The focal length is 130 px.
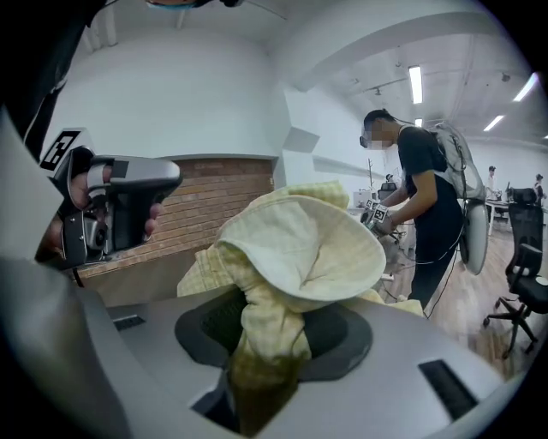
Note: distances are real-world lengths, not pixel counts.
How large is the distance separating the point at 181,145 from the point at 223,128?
33.0cm

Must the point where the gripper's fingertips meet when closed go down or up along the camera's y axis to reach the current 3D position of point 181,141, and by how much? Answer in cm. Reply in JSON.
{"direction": "up", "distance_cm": 56.0}

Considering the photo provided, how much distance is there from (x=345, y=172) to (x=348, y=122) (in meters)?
1.062

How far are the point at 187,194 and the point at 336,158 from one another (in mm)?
1839

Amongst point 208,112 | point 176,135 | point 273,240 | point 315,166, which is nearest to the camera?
point 273,240

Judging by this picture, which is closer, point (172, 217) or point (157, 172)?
point (157, 172)

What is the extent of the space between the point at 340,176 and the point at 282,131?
147.5 cm

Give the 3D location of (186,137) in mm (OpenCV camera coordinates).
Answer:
(-570, -536, 663)

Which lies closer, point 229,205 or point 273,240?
point 273,240

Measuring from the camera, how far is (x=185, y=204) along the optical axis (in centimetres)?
81.5

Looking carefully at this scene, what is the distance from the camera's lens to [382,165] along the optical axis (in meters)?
3.422

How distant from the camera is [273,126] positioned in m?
1.031

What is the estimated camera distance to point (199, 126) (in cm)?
69.6

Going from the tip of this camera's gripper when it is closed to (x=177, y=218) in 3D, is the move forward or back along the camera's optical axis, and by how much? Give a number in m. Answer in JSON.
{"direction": "forward", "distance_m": 0.683}

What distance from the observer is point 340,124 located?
5.724ft

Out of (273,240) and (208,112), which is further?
(208,112)

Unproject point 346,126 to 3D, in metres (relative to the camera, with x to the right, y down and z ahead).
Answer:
(1.311, -1.701, 1.874)

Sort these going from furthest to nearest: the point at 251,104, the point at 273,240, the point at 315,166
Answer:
the point at 315,166
the point at 251,104
the point at 273,240

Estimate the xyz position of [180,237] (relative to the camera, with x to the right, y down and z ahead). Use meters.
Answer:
(-0.670, 0.121, 0.805)

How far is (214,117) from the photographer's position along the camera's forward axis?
746 millimetres

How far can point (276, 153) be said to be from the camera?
1.078 m

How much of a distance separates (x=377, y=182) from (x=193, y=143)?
424.2 cm

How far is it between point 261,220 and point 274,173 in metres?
1.189

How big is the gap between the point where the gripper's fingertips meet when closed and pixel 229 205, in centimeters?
98.0

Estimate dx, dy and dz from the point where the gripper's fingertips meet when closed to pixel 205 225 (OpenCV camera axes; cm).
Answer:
(-51.0, -1.6, 79.9)

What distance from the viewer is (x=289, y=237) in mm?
85

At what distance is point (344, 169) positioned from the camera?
6.788 ft
